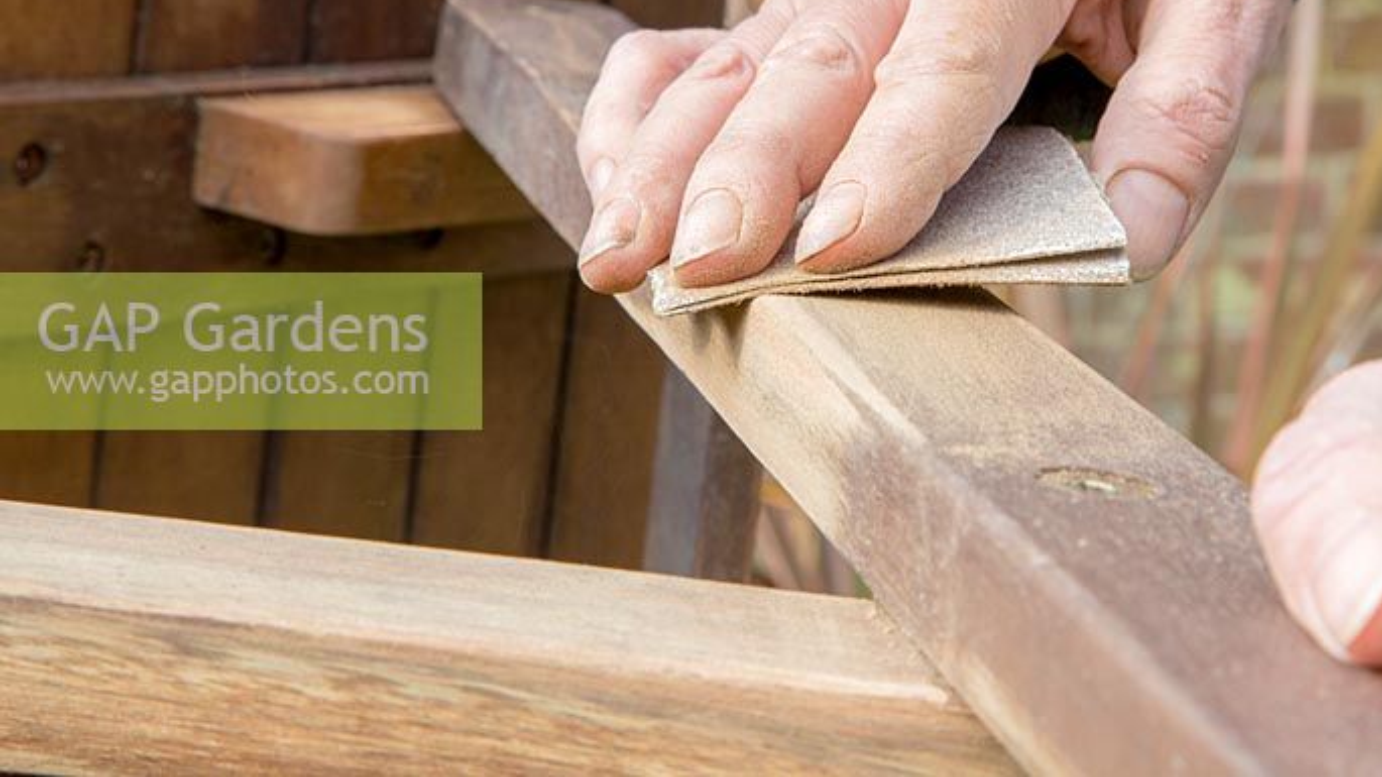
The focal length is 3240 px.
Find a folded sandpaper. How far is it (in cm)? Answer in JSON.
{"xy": [965, 235], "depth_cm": 62.0}
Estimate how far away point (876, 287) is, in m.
0.61
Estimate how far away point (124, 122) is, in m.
0.89
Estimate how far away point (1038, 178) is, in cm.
64.5
